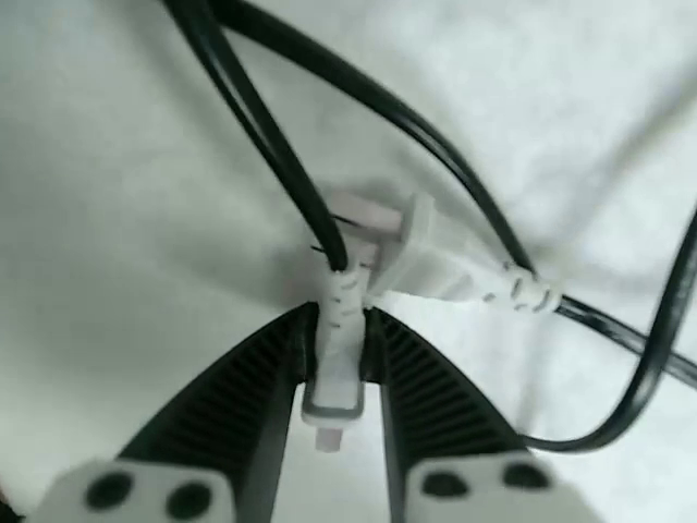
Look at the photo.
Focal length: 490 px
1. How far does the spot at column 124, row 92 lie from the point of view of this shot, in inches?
3.8 in
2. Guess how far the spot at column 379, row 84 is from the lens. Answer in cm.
8.9 cm
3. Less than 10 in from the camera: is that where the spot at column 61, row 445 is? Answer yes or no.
yes
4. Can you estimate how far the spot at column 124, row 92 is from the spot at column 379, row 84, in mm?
49 mm
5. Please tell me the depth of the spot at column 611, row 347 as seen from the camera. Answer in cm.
13.0 cm
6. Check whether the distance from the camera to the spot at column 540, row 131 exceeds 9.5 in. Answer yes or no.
no
